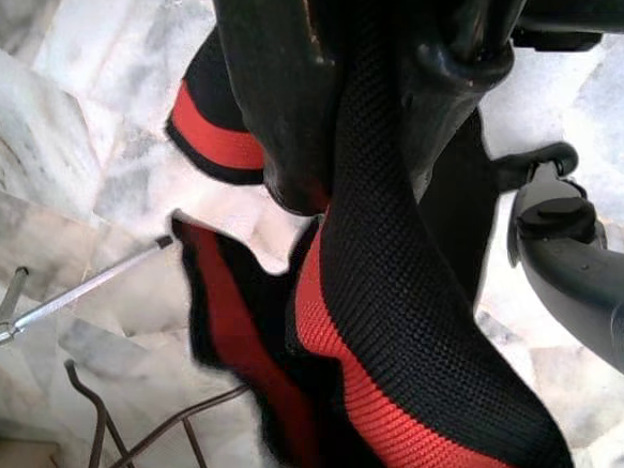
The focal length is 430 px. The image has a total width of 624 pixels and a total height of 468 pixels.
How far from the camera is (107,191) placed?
978mm

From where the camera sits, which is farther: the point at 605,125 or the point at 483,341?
the point at 605,125

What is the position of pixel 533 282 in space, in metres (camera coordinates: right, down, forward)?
(0.232, 0.051, 0.437)

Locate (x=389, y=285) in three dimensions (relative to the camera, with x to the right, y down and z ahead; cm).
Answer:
(1.1, 0.7, 5.8)

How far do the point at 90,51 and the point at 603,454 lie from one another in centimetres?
147.9

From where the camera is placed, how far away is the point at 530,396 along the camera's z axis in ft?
0.198

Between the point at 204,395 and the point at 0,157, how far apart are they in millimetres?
789

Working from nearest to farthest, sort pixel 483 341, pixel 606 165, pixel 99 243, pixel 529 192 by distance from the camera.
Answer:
pixel 483 341 → pixel 529 192 → pixel 606 165 → pixel 99 243

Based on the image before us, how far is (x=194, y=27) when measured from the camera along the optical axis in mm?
803

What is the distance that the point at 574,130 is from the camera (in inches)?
29.05

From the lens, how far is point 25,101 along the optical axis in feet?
3.053

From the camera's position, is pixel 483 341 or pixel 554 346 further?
pixel 554 346

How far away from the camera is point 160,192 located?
3.133 feet

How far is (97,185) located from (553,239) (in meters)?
0.927

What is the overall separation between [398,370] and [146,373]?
1.287 meters

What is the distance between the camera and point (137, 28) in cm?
82.2

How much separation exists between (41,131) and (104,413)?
2.243ft

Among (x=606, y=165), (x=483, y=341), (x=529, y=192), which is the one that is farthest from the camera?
(x=606, y=165)

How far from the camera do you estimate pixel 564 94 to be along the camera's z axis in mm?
719

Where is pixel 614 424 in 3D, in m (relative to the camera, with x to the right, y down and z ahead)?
(0.707, 0.445, 0.960)

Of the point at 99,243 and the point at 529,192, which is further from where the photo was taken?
the point at 99,243

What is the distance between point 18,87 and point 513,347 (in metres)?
1.226

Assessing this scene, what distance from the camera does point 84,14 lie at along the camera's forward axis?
0.833 m
